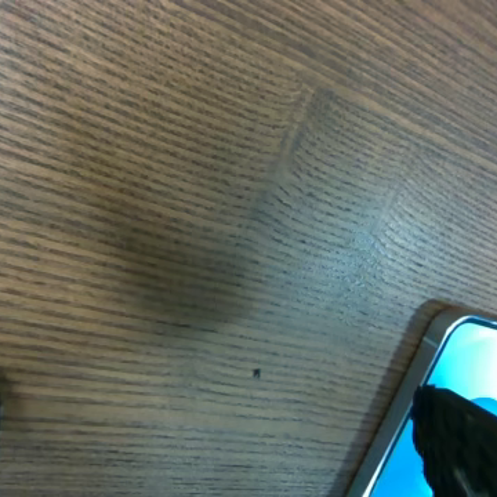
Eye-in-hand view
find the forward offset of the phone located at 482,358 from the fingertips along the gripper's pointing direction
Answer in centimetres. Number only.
4.6
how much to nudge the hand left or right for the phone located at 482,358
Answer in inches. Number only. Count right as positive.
+3.5
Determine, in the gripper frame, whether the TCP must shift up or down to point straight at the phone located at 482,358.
down
